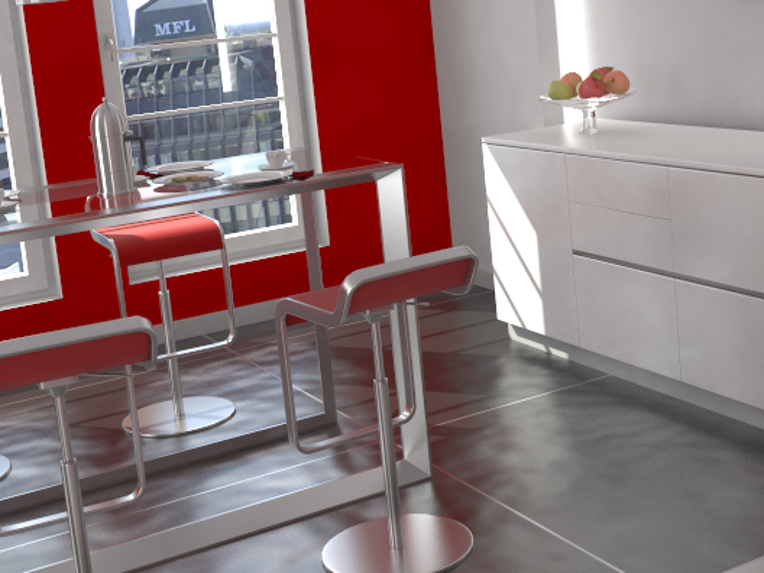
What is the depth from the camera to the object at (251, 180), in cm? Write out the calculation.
Edge pixels: (219, 182), (291, 174)
Actual size parallel to the image plane ≈ 21.2 cm
Apparent size = √((291 - 219)² + (182 - 174)²) = 72 px
Focal length ≈ 1280 px
Depth = focal length · actual size / apparent size = 1280 · 21.2 / 72 = 376.9 cm
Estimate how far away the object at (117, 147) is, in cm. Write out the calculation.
Edge pixels: (104, 98), (118, 195)
Actual size parallel to the image plane ≈ 28.9 cm
Apparent size = √((118 - 104)² + (195 - 98)²) = 98 px
Depth = focal length · actual size / apparent size = 1280 · 28.9 / 98 = 377.5 cm
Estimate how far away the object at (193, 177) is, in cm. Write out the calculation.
Edge pixels: (155, 180), (222, 174)
Actual size parallel to the image plane ≈ 20.4 cm
Apparent size = √((222 - 155)² + (180 - 174)²) = 67 px
Depth = focal length · actual size / apparent size = 1280 · 20.4 / 67 = 389.7 cm
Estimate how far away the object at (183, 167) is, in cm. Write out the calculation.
Edge pixels: (144, 170), (212, 163)
Actual size parallel to the image plane ≈ 22.2 cm
Apparent size = √((212 - 144)² + (170 - 163)²) = 68 px
Depth = focal length · actual size / apparent size = 1280 · 22.2 / 68 = 417.9 cm
